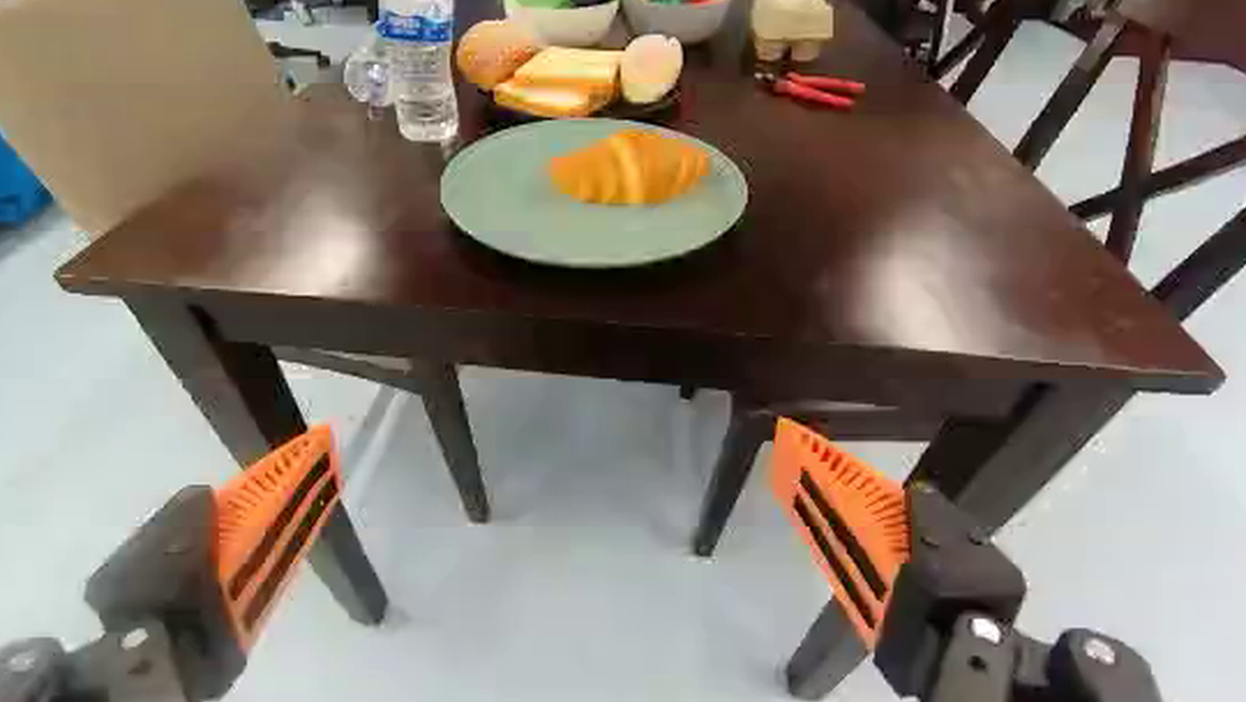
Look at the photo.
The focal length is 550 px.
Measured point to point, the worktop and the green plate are 32.2 cm apart.
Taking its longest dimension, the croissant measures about 13.5 cm.
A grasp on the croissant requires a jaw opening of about 5.9 cm.
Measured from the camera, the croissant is 44.2 cm away.
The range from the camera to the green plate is 44.9 cm.
